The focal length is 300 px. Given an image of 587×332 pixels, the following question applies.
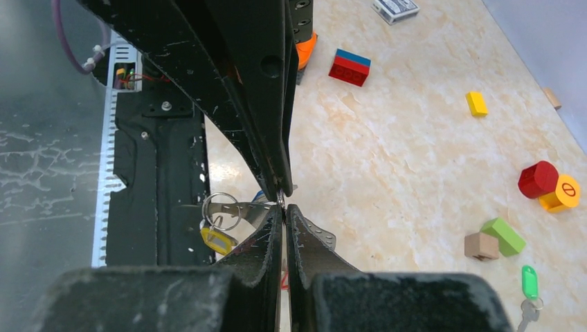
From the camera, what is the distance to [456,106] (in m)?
0.561

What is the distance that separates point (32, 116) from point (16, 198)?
115 millimetres

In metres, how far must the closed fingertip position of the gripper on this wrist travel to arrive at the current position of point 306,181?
0.281

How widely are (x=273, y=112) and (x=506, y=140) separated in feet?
1.933

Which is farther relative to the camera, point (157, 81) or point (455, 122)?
point (455, 122)

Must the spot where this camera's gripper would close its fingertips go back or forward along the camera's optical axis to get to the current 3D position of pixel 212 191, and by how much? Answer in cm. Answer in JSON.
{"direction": "forward", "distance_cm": 24.7}

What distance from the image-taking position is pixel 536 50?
66.7 cm

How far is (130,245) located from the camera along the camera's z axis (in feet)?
1.119

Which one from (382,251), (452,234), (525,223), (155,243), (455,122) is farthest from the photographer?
(455,122)

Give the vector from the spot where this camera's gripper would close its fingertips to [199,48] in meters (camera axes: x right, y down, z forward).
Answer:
(-0.025, -0.057, -0.059)

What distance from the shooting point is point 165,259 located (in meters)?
0.345

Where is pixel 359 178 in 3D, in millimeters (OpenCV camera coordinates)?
(98, 16, 448)

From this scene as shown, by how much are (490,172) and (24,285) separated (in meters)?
0.654

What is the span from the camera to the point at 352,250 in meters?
0.397

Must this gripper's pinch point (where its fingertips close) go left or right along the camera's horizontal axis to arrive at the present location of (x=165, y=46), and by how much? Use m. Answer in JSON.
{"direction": "left", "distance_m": 0.034}

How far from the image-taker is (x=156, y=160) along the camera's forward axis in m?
0.394

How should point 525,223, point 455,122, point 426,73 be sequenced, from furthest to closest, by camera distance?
1. point 426,73
2. point 455,122
3. point 525,223

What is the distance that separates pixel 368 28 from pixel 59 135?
1.863 feet

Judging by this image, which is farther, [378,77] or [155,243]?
[378,77]

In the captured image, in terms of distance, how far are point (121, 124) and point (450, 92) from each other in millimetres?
572

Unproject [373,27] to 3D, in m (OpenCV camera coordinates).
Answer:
(0.166, -0.292, 0.618)

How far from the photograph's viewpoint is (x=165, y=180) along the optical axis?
385mm

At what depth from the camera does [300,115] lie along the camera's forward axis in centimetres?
47.9

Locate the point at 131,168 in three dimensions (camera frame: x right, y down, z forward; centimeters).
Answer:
(-20.7, 0.0, 38.0)

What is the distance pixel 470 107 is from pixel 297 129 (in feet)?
1.146

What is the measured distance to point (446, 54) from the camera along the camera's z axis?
2.053 feet

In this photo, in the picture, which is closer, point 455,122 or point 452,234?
point 452,234
